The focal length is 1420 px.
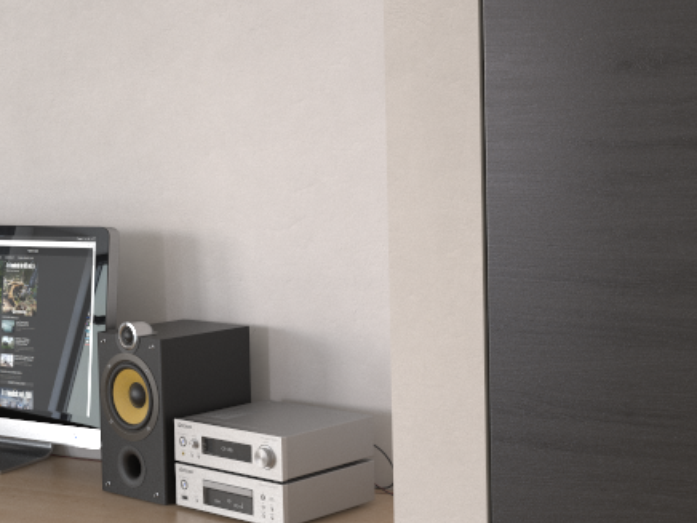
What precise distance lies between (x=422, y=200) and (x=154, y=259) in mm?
1080

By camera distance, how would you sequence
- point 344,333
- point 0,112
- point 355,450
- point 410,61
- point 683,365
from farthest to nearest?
point 0,112
point 344,333
point 355,450
point 410,61
point 683,365

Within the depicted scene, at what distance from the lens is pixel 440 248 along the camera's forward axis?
2125 millimetres

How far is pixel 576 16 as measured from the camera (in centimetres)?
201

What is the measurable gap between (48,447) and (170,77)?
89 centimetres

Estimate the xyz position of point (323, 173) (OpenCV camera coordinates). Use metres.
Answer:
(-0.05, -0.18, 2.87)

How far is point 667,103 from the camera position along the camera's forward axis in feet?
6.44

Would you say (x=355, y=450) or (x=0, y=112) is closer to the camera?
(x=355, y=450)

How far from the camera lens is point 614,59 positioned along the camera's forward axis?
1990 millimetres

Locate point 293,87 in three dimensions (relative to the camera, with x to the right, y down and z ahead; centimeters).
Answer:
(-11, -36, 288)

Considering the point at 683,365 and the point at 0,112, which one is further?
the point at 0,112

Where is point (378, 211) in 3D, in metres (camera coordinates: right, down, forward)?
(0.06, -0.10, 2.82)

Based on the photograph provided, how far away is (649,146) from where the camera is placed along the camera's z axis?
1980 millimetres

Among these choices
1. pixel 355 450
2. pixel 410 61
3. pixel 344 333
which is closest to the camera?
pixel 410 61

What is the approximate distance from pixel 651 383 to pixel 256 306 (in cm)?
114

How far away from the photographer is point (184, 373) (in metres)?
2.78

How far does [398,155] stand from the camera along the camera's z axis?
2.14m

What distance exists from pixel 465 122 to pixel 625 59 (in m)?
0.25

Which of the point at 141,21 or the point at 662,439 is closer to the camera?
the point at 662,439

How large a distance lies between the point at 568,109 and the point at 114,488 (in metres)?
1.32

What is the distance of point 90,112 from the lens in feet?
10.2

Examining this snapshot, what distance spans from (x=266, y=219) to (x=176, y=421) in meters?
0.47

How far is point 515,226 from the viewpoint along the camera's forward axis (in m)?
2.07
